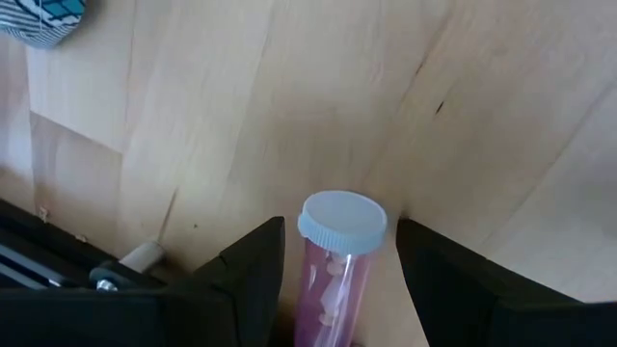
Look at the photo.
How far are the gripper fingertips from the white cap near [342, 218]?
around 1.0cm

